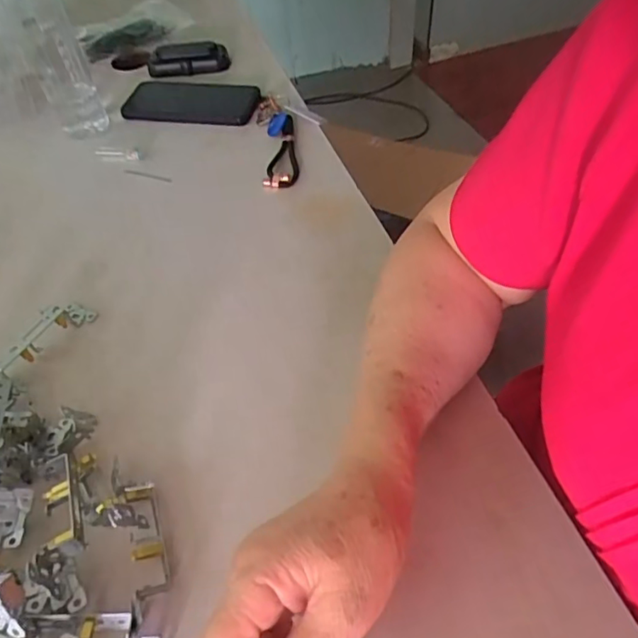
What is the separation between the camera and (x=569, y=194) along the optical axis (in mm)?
277

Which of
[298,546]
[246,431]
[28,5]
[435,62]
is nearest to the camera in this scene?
[298,546]

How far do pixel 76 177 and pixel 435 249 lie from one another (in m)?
0.442

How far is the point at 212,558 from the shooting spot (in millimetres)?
342

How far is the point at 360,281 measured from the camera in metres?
0.479

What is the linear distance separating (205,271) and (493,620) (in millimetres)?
347

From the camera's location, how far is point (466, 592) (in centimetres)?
31.5

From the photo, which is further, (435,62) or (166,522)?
(435,62)

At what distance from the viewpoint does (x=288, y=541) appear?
24.9cm

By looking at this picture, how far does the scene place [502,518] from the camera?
34.1 centimetres

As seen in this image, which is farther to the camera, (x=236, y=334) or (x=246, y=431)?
(x=236, y=334)

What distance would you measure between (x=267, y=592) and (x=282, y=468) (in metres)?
0.145

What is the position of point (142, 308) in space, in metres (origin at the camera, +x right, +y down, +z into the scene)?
(-0.156, -0.010, 0.473)

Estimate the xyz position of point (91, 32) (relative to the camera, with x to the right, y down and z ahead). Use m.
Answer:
(-0.339, -0.426, 0.796)

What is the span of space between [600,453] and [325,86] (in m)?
2.695

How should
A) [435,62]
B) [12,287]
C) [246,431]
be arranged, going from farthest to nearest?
[435,62], [12,287], [246,431]

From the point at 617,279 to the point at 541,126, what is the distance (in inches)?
3.76

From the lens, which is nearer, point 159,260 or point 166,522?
point 166,522

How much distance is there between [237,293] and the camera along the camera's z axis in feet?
1.563

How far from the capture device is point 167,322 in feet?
1.496

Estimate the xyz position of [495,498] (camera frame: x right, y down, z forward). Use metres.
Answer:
(0.116, 0.117, 0.350)

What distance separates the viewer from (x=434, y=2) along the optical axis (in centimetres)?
224.1

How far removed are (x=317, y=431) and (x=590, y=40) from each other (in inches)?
11.39
